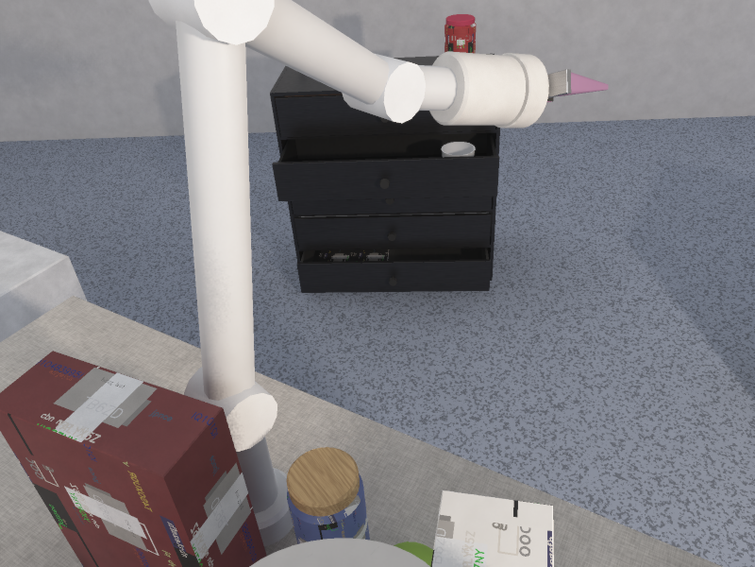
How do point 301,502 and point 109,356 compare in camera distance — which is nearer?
point 301,502

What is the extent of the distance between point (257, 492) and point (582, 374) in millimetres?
1318

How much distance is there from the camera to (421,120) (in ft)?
5.76

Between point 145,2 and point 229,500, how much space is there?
9.748ft

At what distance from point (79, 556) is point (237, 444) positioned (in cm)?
18.2

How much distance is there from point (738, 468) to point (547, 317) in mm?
644

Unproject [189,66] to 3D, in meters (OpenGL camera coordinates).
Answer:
(-0.112, 0.129, -0.376)

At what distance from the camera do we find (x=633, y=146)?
2.82 meters

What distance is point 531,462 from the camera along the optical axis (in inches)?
58.35

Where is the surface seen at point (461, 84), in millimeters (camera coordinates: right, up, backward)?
(78, 186, -594)

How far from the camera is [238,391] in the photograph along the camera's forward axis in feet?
1.62

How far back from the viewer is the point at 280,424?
706 millimetres

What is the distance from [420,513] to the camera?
604 millimetres

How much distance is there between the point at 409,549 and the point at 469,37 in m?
1.58

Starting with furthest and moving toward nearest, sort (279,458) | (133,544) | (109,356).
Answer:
(109,356)
(279,458)
(133,544)

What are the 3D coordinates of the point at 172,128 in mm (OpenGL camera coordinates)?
(-1047, 792, -3232)

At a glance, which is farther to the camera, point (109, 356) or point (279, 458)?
point (109, 356)

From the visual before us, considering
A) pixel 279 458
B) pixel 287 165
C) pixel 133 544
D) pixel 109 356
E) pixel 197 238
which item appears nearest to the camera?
pixel 197 238

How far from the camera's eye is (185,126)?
400 mm

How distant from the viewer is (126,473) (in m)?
0.40

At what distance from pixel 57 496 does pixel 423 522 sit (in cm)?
31.5

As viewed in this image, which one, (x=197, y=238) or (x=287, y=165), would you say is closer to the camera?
(x=197, y=238)

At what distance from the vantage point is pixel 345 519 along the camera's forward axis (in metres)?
0.48
